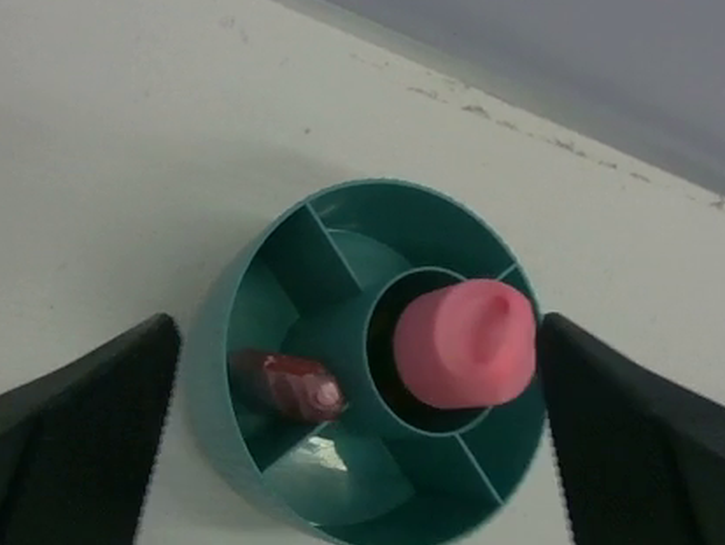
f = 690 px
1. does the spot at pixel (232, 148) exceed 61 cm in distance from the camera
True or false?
False.
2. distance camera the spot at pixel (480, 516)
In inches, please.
10.9 in from the camera.
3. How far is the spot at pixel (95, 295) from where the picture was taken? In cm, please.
32.0 cm from the camera.
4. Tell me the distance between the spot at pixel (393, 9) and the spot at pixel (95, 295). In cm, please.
Looks like 25.4 cm.
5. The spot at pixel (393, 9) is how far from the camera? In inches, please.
Depth: 16.9 in.
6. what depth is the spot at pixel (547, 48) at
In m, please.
It's roughly 0.445 m from the lens.
